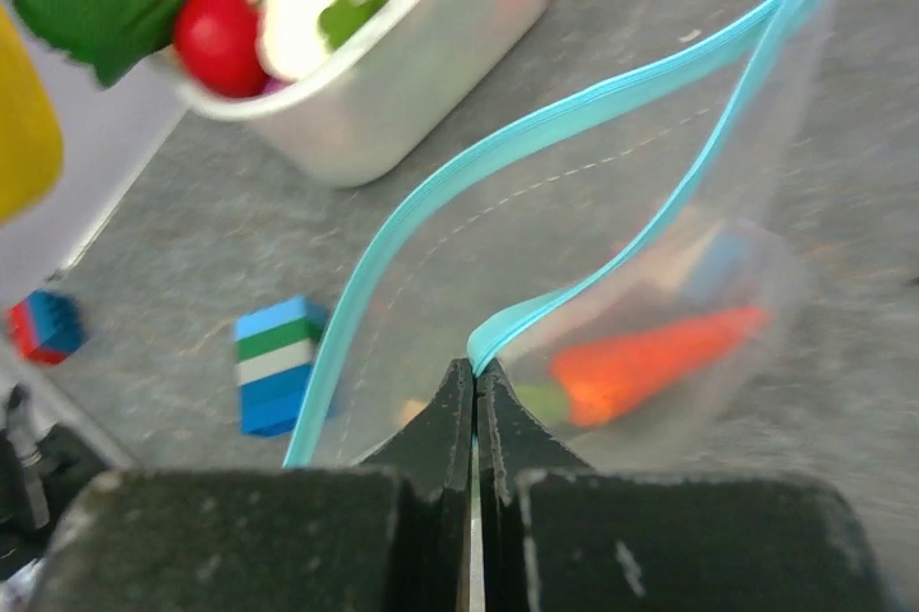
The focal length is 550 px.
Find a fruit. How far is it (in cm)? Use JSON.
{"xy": [216, 28], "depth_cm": 38.3}
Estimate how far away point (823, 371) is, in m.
0.352
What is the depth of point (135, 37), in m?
0.378
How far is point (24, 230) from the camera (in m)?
0.590
